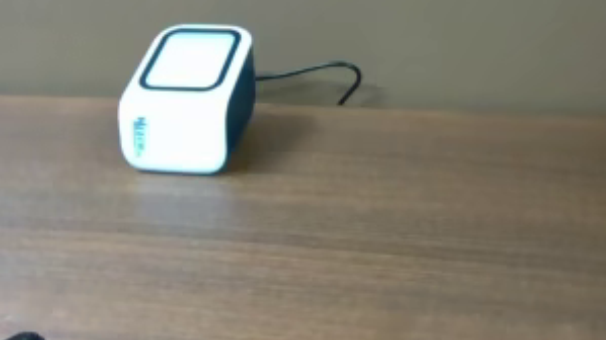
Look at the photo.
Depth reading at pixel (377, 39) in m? 0.605 m.
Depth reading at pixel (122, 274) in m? 0.429 m.
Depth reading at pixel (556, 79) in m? 0.582 m.
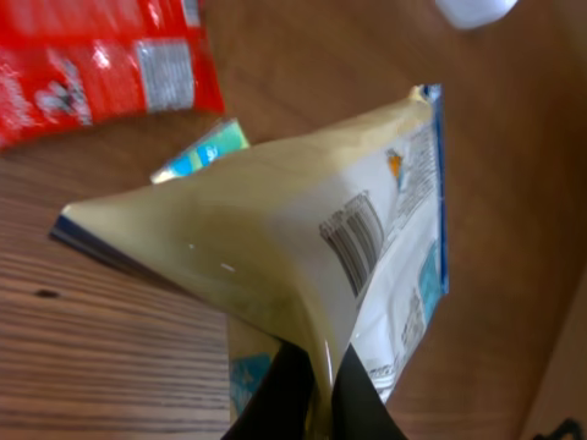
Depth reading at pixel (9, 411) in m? 0.271 m.
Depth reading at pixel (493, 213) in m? 0.565 m.
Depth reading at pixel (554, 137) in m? 0.622 m.
